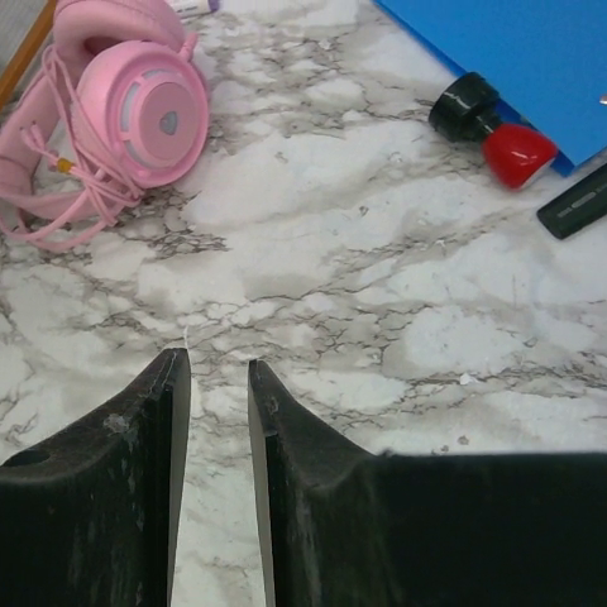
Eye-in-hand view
<question>In this picture, the pink headphones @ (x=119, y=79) are left of the gripper or right?</question>
<answer>left</answer>
<question>In this picture, the blue folder @ (x=554, y=56) is left of the gripper or right?</question>
<answer>right</answer>
<question>In this picture, the ear cup @ (x=142, y=94) is left of the gripper or right?</question>
<answer>left</answer>
<question>How much farther forward along the gripper's pointing direction is the ear cup @ (x=142, y=94) than the fingertips? Measure in mm.</question>
<answer>244 mm</answer>
